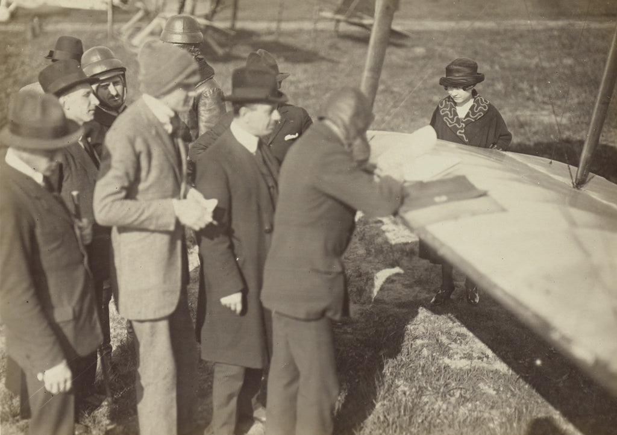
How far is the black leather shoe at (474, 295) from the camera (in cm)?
573.0
